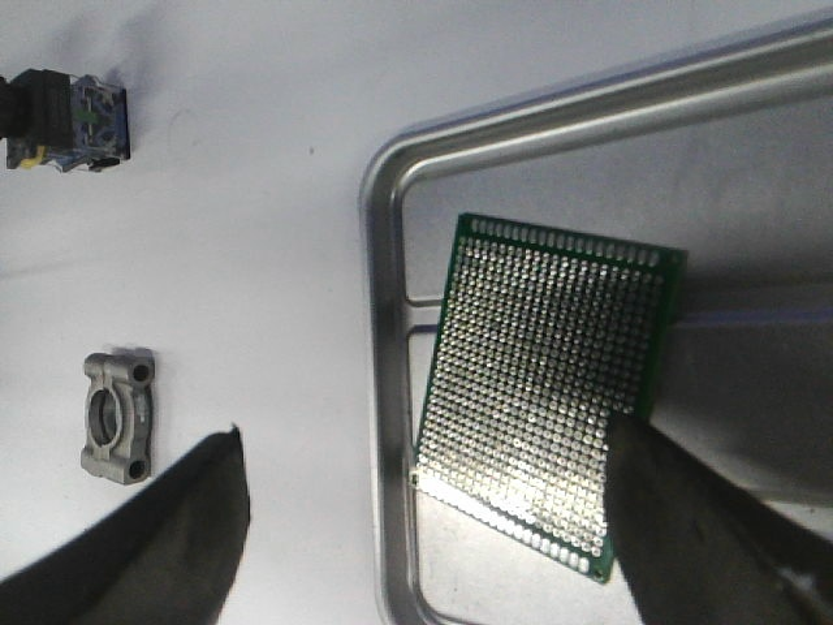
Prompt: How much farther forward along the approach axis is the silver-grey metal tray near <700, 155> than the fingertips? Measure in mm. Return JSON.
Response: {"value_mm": 46}

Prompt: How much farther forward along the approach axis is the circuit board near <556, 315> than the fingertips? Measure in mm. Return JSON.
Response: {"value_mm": 49}

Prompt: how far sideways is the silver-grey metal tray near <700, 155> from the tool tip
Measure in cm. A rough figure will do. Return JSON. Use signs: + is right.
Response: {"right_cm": 6}

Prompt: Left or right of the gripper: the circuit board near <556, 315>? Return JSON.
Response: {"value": "right"}

